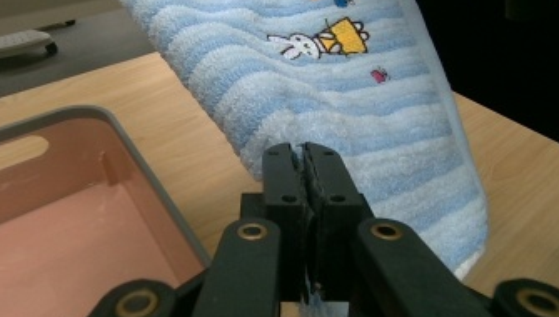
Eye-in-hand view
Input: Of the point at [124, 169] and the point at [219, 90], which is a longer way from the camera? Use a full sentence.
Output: Checking the point at [124, 169] against the point at [219, 90], the farther from the camera turns out to be the point at [124, 169].
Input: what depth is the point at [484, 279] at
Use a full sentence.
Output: The picture puts the point at [484, 279] at a depth of 0.302 m.
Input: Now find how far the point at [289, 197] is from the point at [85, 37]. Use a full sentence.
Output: A string stretched from the point at [85, 37] to the point at [289, 197] would measure 2.130 m.
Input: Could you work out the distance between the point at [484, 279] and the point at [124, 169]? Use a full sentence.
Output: distance from the point at [484, 279] to the point at [124, 169] is roughly 0.315 m
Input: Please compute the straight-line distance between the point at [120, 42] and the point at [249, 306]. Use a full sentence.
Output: The direct distance between the point at [120, 42] and the point at [249, 306] works out to 2.024 m.
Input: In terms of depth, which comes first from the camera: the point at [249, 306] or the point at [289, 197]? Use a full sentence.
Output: In the depth comparison of the point at [249, 306] and the point at [289, 197], the closer one is the point at [249, 306].
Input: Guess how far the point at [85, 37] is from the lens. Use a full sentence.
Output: Along the camera's viewing axis, the point at [85, 37] is 1.837 m out.
